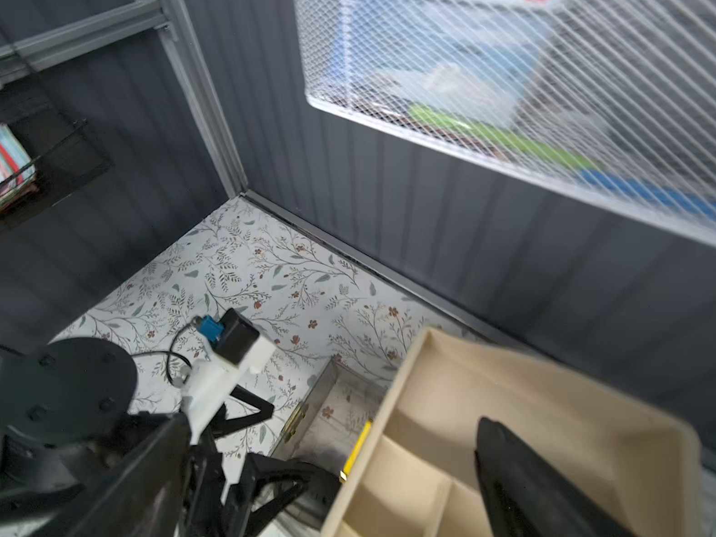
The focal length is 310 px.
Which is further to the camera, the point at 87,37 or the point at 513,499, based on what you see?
the point at 87,37

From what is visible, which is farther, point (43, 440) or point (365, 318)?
point (365, 318)

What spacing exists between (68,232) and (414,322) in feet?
2.182

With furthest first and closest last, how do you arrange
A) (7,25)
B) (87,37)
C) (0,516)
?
1. (87,37)
2. (7,25)
3. (0,516)

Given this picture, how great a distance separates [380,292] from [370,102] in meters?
0.357

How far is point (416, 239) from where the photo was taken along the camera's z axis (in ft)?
1.817

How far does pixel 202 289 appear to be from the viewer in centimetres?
60.0

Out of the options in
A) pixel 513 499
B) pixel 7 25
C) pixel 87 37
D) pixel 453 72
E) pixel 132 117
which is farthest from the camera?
pixel 132 117

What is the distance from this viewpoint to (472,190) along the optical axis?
1.393ft

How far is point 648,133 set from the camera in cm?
18.8

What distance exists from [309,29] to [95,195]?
554 millimetres

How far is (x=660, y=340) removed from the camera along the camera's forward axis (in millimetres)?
404

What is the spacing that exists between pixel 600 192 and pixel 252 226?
63.3 cm

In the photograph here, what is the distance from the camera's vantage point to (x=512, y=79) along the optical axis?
0.224 m

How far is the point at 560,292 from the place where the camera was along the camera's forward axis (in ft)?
1.464

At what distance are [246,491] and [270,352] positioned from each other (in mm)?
90

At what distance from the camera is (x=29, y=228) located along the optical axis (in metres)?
0.490

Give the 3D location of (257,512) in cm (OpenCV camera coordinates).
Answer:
(-7.3, 16.5, 22.0)

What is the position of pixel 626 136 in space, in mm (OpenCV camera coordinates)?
(163, -75, 197)

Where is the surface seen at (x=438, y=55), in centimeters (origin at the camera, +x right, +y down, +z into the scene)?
(6.3, -15.7, 24.5)

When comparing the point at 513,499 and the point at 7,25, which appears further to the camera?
the point at 7,25

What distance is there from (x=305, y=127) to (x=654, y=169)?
0.478m

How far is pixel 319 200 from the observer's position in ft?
2.172
